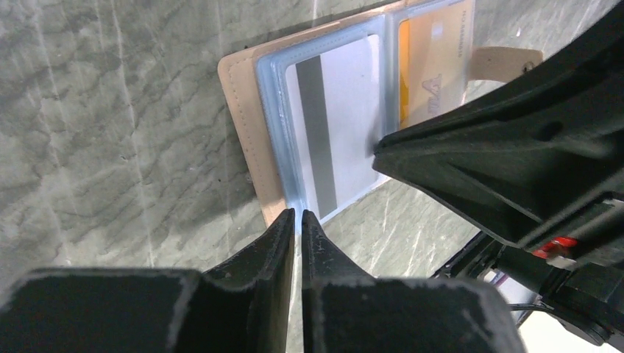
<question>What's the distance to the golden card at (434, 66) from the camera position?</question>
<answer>7.1 inches</answer>
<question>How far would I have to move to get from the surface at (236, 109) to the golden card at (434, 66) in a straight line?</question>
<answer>4.7 inches</answer>
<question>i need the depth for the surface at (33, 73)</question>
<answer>3.6 inches</answer>
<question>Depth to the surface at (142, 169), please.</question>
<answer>4.8 inches</answer>
